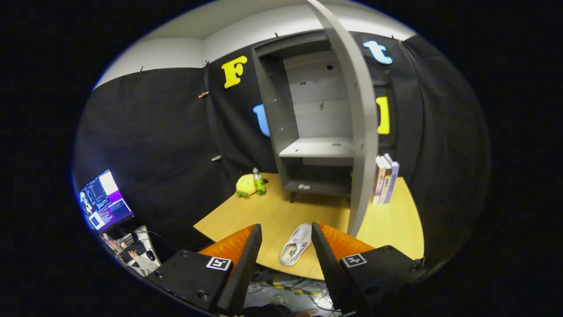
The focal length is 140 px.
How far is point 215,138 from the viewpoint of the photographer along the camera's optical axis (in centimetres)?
112.1

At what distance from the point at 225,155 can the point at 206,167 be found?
0.21m

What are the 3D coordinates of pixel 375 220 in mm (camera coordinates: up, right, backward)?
(-278, 390, -485)

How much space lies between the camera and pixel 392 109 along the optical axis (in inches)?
26.63

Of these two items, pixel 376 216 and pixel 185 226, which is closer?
pixel 376 216

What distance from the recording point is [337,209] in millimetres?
621

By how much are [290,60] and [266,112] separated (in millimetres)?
476

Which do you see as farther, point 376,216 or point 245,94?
point 245,94

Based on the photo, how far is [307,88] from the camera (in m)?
0.70

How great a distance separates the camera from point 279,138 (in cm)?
64.5

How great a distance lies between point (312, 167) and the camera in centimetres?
85.1

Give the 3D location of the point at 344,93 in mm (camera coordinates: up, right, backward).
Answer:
(429, 317, -632)

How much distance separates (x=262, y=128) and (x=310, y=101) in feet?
1.37

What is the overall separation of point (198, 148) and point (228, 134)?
0.28 meters

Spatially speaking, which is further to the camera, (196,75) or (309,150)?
(196,75)

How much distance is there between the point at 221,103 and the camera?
989mm

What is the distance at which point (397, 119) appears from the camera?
0.70 m

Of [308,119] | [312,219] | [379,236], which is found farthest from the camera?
[308,119]

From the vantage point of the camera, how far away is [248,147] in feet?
3.51

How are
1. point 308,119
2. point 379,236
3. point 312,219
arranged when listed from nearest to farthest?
point 379,236, point 312,219, point 308,119

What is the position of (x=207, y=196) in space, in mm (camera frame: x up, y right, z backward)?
(-307, -641, -1047)

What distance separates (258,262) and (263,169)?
812 millimetres

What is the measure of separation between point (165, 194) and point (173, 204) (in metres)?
0.11
